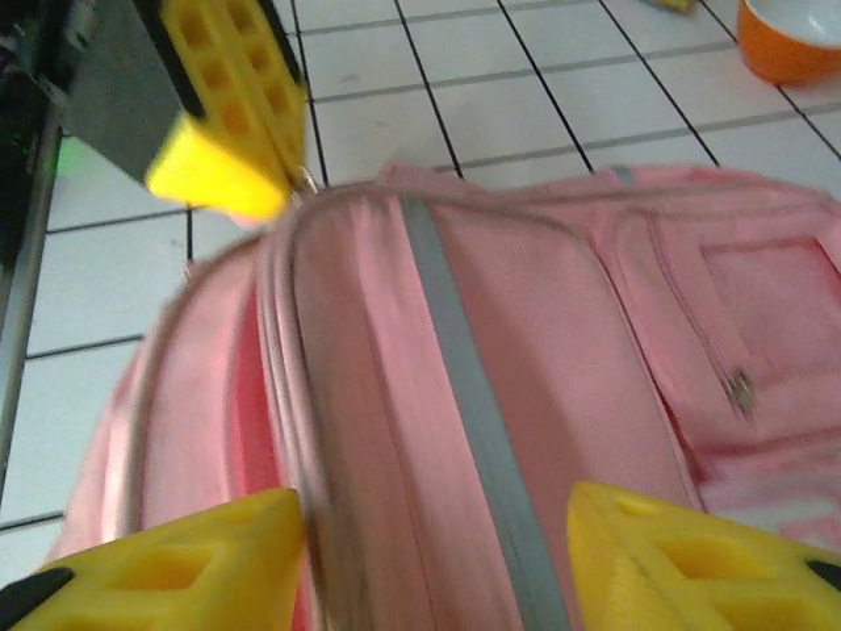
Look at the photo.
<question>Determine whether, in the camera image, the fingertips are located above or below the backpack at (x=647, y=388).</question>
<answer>below</answer>
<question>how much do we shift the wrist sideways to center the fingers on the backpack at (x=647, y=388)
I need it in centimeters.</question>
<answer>right 8.6</answer>
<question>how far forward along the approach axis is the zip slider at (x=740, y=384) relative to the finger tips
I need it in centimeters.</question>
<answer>11.6</answer>
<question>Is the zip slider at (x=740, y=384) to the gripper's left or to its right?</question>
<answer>right</answer>
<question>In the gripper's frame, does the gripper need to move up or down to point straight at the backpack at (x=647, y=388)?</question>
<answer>down</answer>
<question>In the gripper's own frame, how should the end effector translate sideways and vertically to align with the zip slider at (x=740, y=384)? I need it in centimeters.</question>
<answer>right 13.3, down 4.9</answer>
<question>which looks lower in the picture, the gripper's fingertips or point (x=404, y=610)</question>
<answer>point (x=404, y=610)</answer>
